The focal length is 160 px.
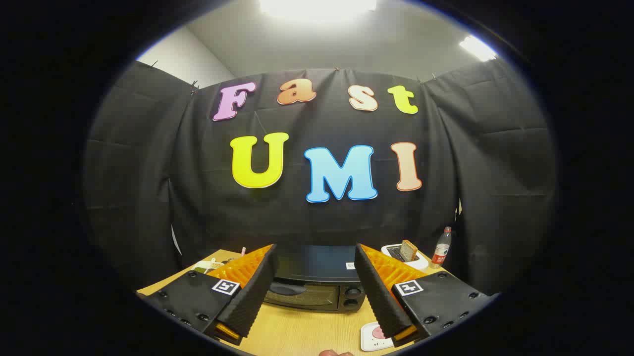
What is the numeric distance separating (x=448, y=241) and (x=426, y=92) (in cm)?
130.6

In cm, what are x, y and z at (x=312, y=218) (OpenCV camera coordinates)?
(-4.5, 21.1, 75.9)

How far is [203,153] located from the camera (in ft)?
2.368

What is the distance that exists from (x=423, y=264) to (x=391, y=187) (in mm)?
529

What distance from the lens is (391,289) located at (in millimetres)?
62

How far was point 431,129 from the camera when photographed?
873 millimetres

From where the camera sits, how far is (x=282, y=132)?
2.619 feet

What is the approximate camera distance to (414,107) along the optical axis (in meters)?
0.909

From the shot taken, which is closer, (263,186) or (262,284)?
(262,284)

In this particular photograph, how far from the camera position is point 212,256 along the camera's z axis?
23.42 inches

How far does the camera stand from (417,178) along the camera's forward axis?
0.822m

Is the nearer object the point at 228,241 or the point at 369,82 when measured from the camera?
the point at 228,241

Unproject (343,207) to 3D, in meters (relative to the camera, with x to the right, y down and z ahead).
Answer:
(0.106, 0.152, 0.775)

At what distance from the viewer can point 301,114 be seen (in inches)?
32.33

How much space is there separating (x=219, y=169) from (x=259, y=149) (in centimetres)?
25.9

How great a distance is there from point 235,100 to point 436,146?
1.383 metres

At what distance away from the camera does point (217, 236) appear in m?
0.685

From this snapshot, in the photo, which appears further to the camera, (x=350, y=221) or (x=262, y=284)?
(x=350, y=221)

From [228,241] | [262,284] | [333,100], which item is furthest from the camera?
[333,100]

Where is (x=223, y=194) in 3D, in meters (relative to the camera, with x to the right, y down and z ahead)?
(-0.511, 0.081, 0.718)

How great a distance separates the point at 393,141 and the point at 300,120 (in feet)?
1.788

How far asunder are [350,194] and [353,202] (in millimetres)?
50

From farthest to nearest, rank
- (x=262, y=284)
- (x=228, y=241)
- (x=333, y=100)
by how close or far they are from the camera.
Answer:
(x=333, y=100)
(x=228, y=241)
(x=262, y=284)
